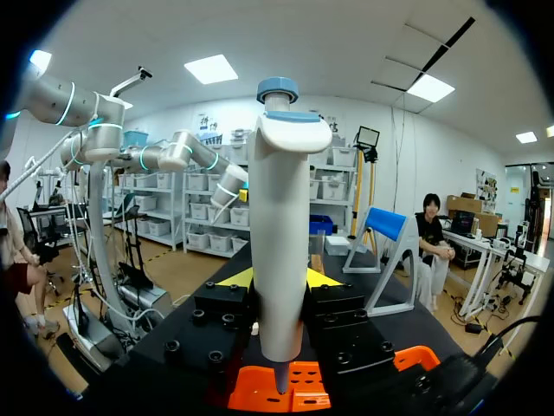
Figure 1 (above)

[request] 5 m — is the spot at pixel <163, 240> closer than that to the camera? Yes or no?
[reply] Yes
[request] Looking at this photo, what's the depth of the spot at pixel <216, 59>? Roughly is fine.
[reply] 1.6 m
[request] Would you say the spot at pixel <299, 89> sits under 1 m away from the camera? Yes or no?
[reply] No
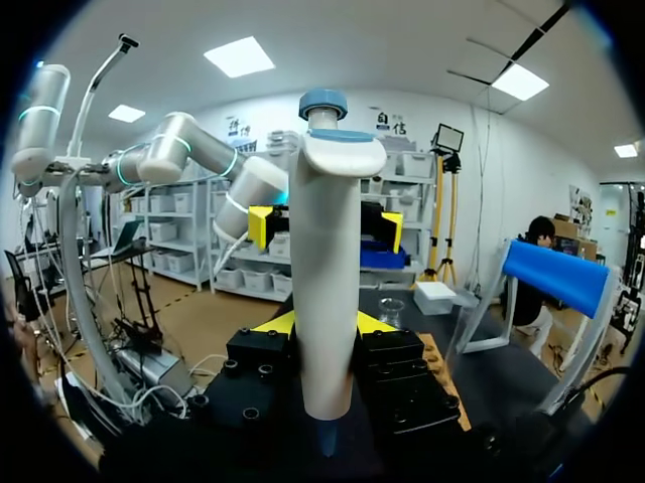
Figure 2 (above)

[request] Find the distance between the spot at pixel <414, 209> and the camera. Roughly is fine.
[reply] 1.8 m
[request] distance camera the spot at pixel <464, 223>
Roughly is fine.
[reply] 2.2 m
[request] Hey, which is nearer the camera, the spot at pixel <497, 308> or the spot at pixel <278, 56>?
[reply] The spot at pixel <278, 56>
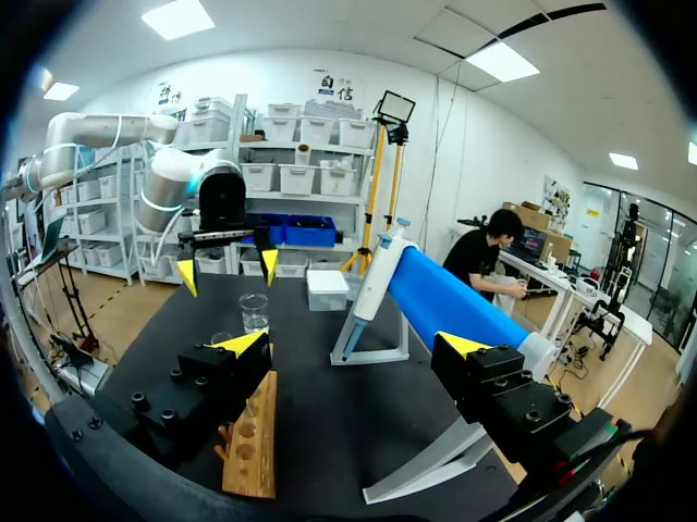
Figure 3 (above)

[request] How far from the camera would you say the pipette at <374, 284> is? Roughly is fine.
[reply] 0.3 m
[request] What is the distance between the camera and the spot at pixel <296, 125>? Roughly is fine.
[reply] 1.7 m
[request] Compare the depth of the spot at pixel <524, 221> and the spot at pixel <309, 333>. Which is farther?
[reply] The spot at pixel <524, 221>
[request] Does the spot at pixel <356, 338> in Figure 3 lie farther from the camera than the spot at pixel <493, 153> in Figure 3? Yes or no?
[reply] No
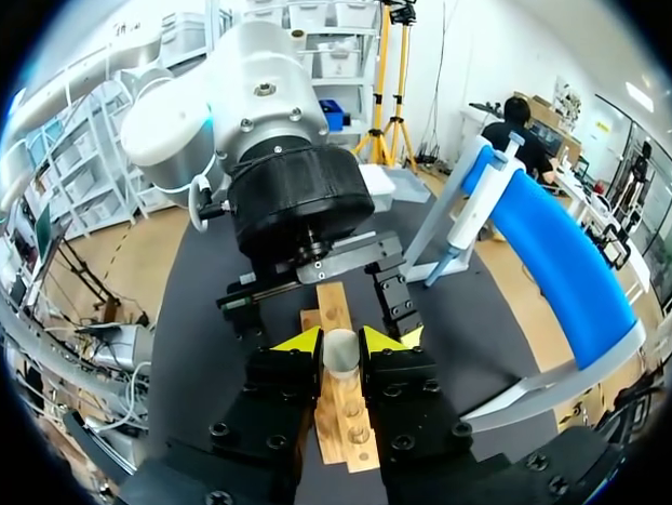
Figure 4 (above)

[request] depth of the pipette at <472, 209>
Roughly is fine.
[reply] 0.2 m
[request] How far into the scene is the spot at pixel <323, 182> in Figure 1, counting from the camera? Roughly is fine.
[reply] 2.1 m
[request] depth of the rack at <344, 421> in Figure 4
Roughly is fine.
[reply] 0.2 m
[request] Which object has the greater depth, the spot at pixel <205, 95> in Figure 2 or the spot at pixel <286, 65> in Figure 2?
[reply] The spot at pixel <205, 95> in Figure 2
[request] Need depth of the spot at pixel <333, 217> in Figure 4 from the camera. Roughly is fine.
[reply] 0.1 m
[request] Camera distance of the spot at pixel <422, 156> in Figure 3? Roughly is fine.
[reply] 2.4 m
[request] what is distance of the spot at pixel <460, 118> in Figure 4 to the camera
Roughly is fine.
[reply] 2.1 m
